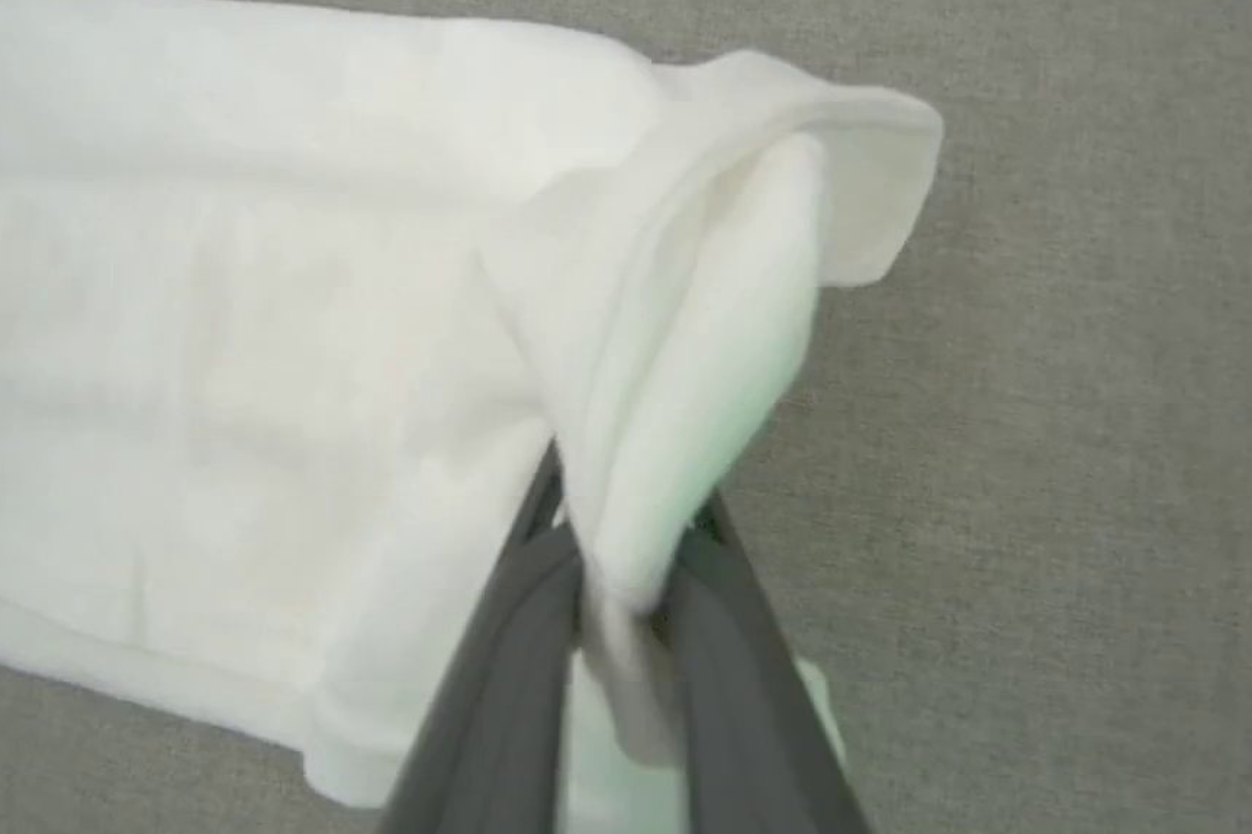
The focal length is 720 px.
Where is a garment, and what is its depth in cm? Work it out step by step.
Location: (137, 302)
Endpoints: (198, 719), (347, 12)
Size in the image = sqrt((347 - 198)**2 + (719 - 12)**2) = 723 px
True size ~ 19.1 cm
Depth = focal length * true size / size in the image = 720 * 19.1 / 723 = 19.0 cm
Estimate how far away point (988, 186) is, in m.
0.185
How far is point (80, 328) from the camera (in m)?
0.182
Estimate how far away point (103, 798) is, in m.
0.166
